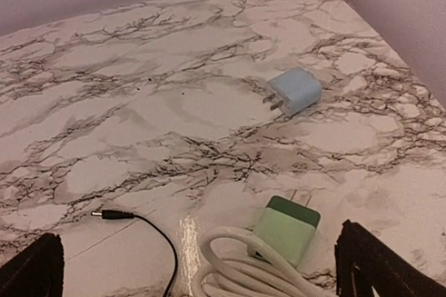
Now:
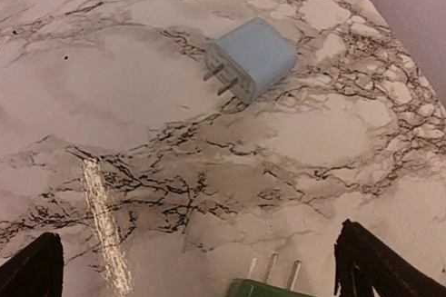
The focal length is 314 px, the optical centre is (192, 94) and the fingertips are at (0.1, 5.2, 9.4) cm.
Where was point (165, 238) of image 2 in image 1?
[233, 184]
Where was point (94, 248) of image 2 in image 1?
[191, 187]
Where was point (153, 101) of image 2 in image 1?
[234, 115]
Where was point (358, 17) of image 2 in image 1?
[381, 63]
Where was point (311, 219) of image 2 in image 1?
[326, 181]
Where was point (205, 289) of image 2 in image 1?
[253, 212]
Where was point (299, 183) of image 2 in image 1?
[320, 161]
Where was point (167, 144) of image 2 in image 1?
[240, 137]
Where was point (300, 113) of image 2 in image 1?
[326, 123]
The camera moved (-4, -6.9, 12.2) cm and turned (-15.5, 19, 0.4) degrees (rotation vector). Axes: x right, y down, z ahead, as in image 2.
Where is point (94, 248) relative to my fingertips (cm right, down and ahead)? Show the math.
In image 1: (191, 187)
Lens distortion: too large to triangulate
Depth ≈ 13.9 cm
Right of the camera ≈ -4.9 cm
Down from the camera ≈ 7.7 cm
From the fingertips = (right, down, depth) - fingertips = (-4.9, 7.7, 13.9) - (0.1, 5.2, 9.4) = (-5.0, 2.5, 4.5) cm
If I closed now, would that point be between the fingertips? no
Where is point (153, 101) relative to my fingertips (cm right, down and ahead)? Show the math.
In image 1: (234, 115)
Lens distortion: small
With the camera's turn undone = (234, 115) rotated by (15.5, -19, -0.4) degrees = (128, 28)
Parallax in y = 28 - 101 = -73 px
Pixels from centre = 28 - 94 = -66 px
Depth = (focal length × move down - pixels from centre × move ahead) / parallax = (314 × (-6.9) - (-66) × 12.2) / (-73) = (-2166.6 - (-805.2)) / (-73) = -1361.4 / (-73) = 18.6 cm
Right of the camera = (x - centre x) × depth / focal length = (153 - 192) × 18.6 / 314 = -2.3 cm
Down from the camera = (y - centre y) × depth / focal length = (101 - 94) × 18.6 / 314 = 0.4 cm
From the fingertips = (right, down, depth) - fingertips = (-2.3, 0.4, 18.6) - (0.1, 5.2, 9.4) = (-2.4, -4.8, 9.2) cm
If I closed now, would that point be between the fingertips? no
